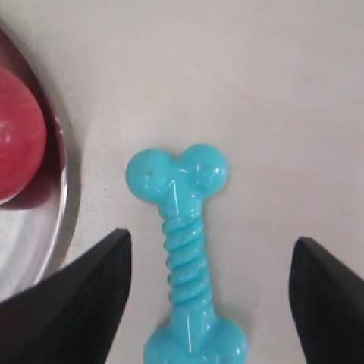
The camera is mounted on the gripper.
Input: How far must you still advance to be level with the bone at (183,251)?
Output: 8 cm.
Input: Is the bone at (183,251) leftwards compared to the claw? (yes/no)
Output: Yes.
